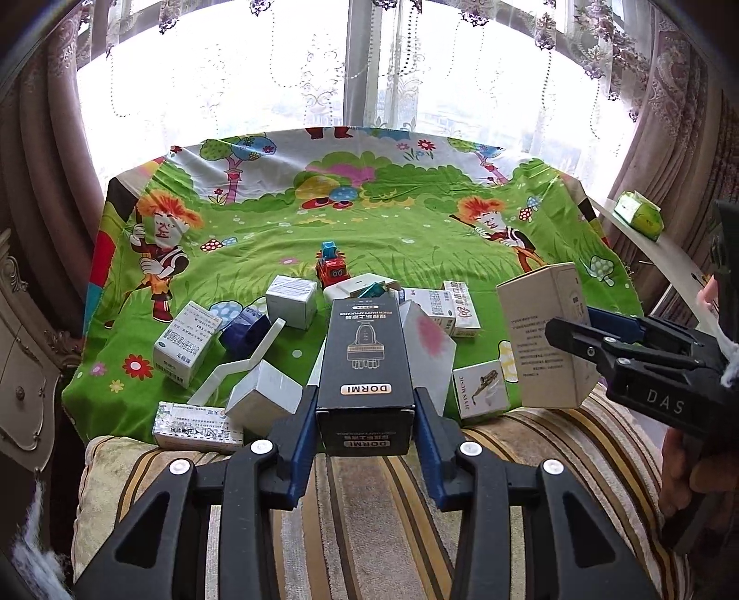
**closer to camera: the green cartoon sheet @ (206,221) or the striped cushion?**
The striped cushion

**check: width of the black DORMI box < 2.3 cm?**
No

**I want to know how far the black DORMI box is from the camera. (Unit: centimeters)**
9.6 cm

